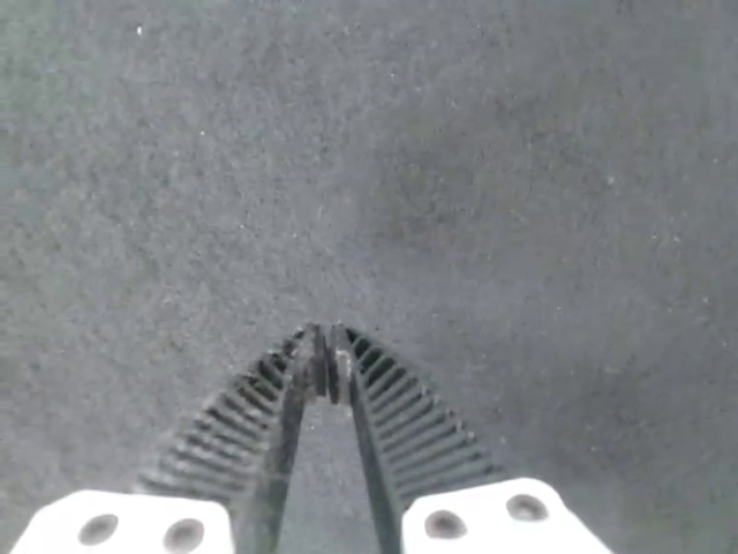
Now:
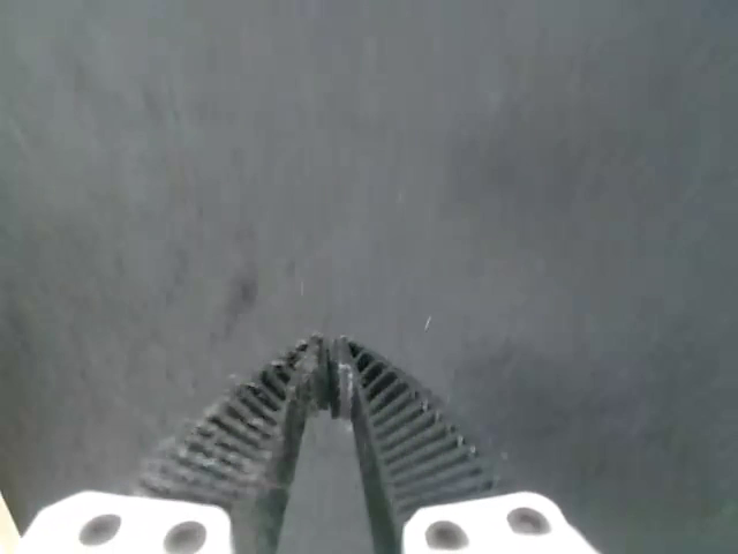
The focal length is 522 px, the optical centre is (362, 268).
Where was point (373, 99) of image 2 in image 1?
out of view
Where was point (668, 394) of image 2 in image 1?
[503, 82]
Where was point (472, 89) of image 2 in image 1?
out of view
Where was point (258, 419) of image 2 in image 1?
on the gripper
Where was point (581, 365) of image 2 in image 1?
[378, 71]
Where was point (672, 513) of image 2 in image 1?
[563, 250]
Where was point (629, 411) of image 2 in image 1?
[459, 120]
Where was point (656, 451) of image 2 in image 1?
[513, 168]
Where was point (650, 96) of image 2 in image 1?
out of view
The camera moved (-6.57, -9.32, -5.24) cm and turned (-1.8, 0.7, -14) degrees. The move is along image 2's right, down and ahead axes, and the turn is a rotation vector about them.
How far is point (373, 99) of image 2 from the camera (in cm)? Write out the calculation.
Match in image 1: out of view, so can't triangulate
Depth ≈ 18.2 cm
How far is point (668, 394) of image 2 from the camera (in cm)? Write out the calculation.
Match in image 1: (503, 82)
Lens distortion: small
Without the rotation = (503, 82) rotated by (1.8, -0.7, 14) degrees = (541, 104)
Shift in y = 104 − 394 = -290 px
Pixels from centre = 104 − 268 = -164 px
Depth = (focal length × move down − pixels from centre × move ahead) ÷ shift = (522 × (-9.32) − (-164) × (-5.24)) ÷ (-290) = (-4865.04 − 859.36) ÷ (-290) = -5724.4 ÷ (-290) = 19.7 cm
